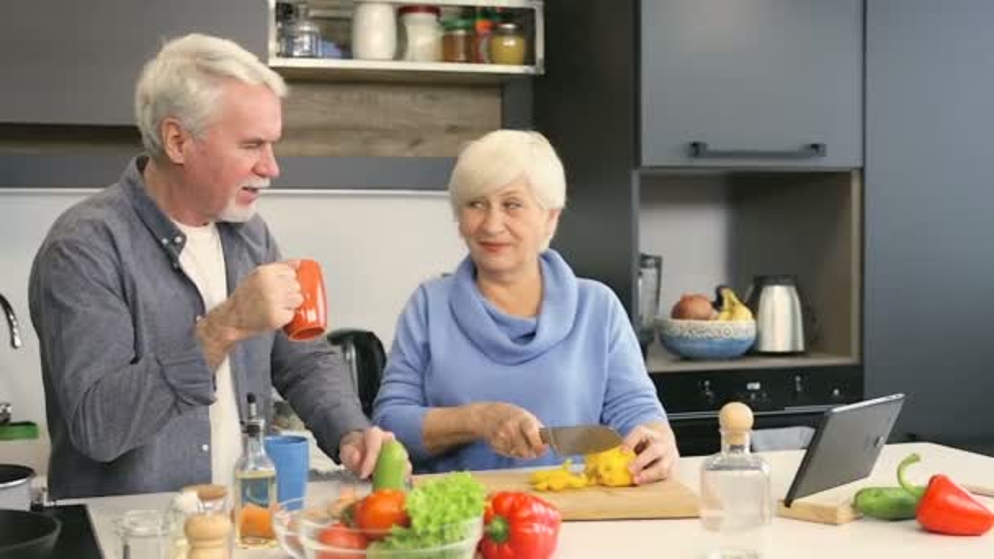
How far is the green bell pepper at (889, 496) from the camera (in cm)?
190.8
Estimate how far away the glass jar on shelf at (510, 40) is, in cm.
366.4
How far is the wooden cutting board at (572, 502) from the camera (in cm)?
195.9
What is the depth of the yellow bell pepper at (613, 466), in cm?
205.5
